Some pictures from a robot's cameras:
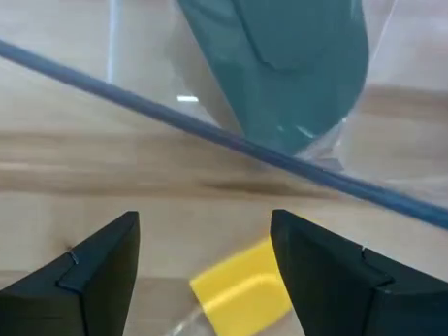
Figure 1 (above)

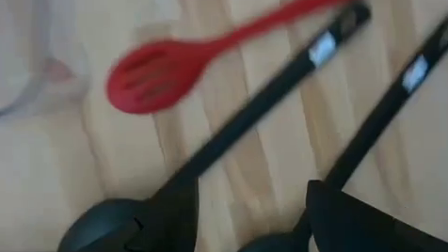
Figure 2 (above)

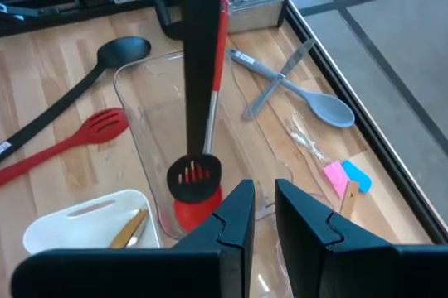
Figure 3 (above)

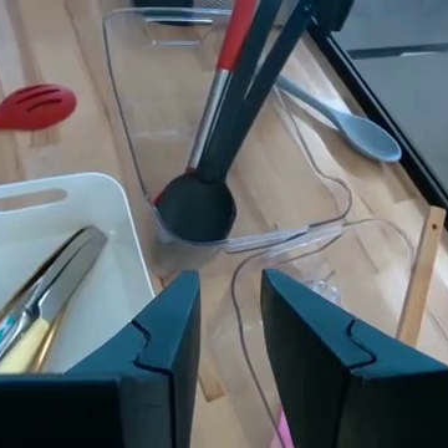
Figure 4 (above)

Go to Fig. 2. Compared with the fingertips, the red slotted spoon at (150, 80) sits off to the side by 72 millimeters to the left.
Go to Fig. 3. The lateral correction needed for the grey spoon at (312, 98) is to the right.
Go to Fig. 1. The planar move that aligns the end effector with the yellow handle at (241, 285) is 15 millimeters to the right and 35 millimeters down.
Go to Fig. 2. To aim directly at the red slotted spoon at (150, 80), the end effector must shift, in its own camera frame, up.
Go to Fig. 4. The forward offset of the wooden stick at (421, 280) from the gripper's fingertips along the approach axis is 193 millimeters.
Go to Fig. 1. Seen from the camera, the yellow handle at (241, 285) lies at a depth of 133 millimeters.
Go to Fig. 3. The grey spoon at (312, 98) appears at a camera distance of 498 millimeters.
